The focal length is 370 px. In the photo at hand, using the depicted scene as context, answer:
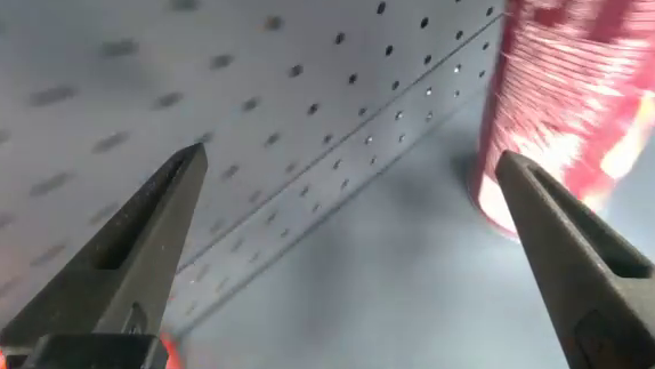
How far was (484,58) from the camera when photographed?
0.238 m

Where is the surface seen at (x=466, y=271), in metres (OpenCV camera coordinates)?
(0.076, 0.048, 0.206)

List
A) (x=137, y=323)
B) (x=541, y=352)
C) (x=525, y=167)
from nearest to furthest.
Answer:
(x=137, y=323)
(x=525, y=167)
(x=541, y=352)

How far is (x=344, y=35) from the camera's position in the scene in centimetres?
16.7

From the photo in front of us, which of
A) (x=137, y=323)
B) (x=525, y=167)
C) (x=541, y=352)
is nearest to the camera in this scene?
(x=137, y=323)

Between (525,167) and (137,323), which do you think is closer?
(137,323)

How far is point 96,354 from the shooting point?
0.060m

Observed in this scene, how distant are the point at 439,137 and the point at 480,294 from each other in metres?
0.102

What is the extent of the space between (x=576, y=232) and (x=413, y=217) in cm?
13.9

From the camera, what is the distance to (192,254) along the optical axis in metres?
0.203

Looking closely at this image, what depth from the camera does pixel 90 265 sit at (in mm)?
78

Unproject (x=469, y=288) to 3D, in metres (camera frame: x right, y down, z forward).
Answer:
(0.076, 0.056, 0.201)

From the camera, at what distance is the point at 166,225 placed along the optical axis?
0.096 metres

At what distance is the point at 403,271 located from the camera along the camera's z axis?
21.4 cm

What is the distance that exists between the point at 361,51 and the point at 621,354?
5.84 inches

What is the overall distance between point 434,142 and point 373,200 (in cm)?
5.7

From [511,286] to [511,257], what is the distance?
0.016 metres

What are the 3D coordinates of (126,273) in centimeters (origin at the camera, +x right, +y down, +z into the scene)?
(-4.2, 1.9, 7.7)

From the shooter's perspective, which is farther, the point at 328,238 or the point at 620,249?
the point at 328,238

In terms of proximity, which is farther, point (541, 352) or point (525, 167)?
point (541, 352)

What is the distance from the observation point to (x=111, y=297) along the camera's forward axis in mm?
71

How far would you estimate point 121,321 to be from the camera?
7.4 cm
